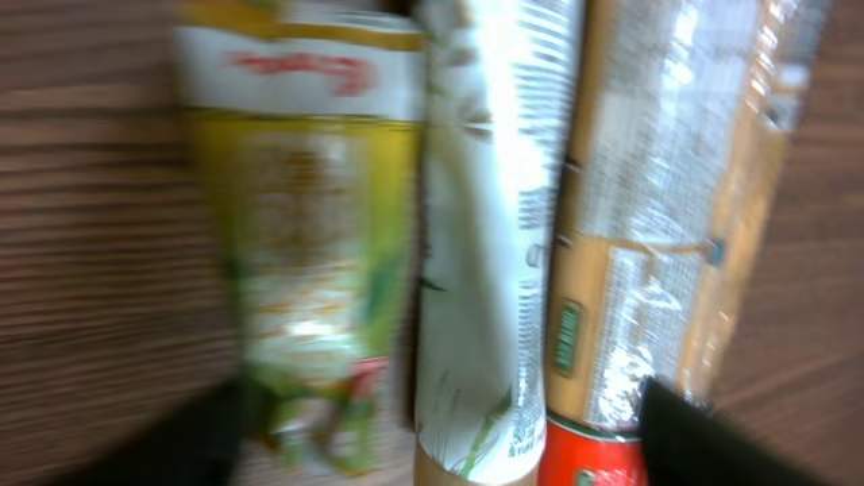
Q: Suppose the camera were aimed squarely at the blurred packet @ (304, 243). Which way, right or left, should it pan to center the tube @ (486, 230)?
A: Right.
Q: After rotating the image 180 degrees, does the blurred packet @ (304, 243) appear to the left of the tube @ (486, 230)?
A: No.
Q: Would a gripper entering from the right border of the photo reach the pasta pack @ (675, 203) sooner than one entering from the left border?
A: Yes.
